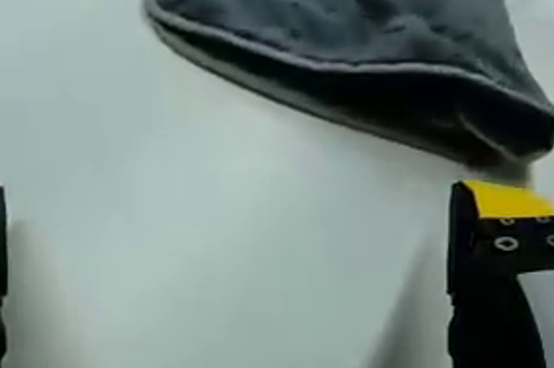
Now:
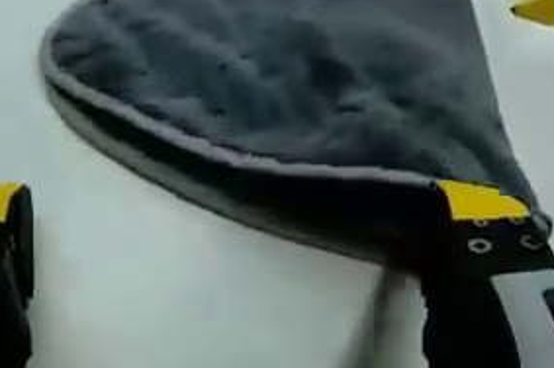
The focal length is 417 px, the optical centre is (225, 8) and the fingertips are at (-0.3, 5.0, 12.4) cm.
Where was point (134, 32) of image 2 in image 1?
out of view
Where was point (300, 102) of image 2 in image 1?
[357, 28]
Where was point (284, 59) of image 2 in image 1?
out of view
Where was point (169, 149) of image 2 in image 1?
[263, 62]
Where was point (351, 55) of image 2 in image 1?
out of view
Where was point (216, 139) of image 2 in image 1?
[298, 53]
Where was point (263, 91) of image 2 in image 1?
[328, 21]
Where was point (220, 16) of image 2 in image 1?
out of view
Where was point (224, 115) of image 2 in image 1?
[300, 38]
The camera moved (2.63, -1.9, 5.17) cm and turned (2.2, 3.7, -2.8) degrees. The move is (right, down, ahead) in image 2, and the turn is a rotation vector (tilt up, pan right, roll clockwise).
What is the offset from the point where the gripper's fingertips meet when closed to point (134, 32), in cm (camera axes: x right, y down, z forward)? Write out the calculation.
Match in image 1: out of view, so can't triangulate
Estimated depth ≈ 20.2 cm
Right of the camera = (x - centre x) · depth / focal length = (134 - 225) · 20.2 / 417 = -4.4 cm
Down from the camera = (y - centre y) · depth / focal length = (32 - 8) · 20.2 / 417 = 1.2 cm
From the fingertips = (right, down, depth) - fingertips = (-4.4, 1.2, 20.2) - (-0.3, 5.0, 12.4) = (-4.1, -3.8, 7.8) cm
Between the fingers? no
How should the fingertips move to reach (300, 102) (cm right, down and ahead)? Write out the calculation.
Match in image 1: (357, 28)
Lens distortion: small
Corrected for the turn = (357, 28) rotated by (-2.2, -3.7, 2.8) degrees = (327, 49)
Parallax in y = 49 - 102 = -53 px
Pixels from centre = 49 - 8 = 41 px
Depth = (focal length · move down - pixels from centre · move ahead) / parallax = (417 · (-1.9) - 41 · 5.17) / (-53) = (-792.3 - 211.97) / (-53) = -1004.27 / (-53) = 18.9 cm
Right of the camera ≈ 3.5 cm
Down from the camera ≈ 4.4 cm
From the fingertips = (right, down, depth) - fingertips = (3.5, 4.4, 18.9) - (-0.3, 5.0, 12.4) = (3.8, -0.6, 6.5) cm
Between the fingers? no
